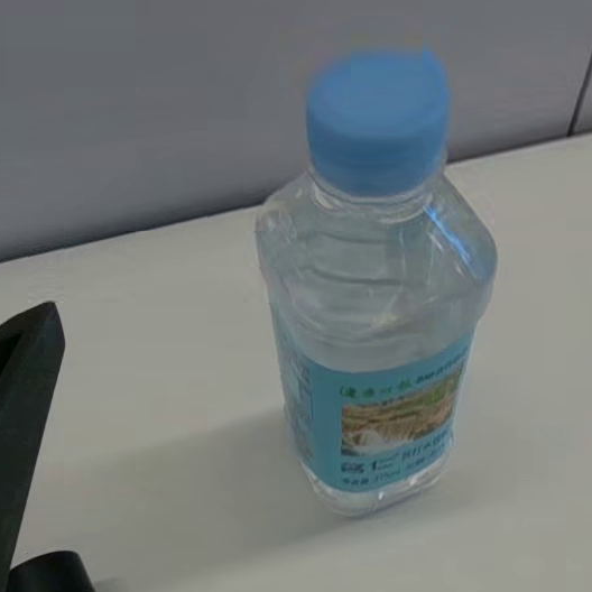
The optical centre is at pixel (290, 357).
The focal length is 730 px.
Relative to the camera, where is the bottle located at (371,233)? Axes are x right, y up, z forward; units are cm. (1.9, 3.0, 17.2)
